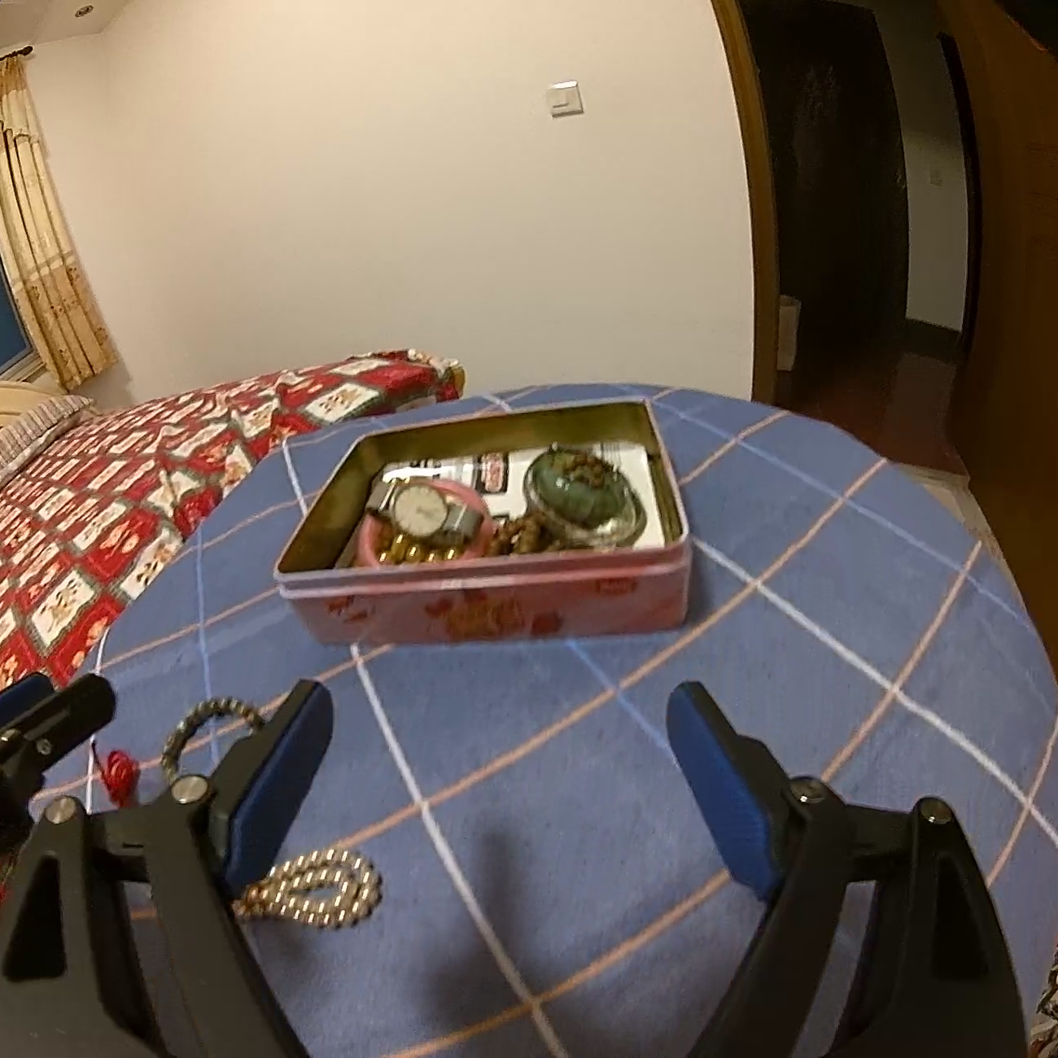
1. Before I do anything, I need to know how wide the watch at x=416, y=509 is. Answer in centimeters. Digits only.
3.2
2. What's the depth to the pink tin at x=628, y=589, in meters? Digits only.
0.200
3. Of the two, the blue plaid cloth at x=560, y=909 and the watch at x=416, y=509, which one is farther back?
watch
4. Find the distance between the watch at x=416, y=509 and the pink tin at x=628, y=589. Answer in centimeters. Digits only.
12.2
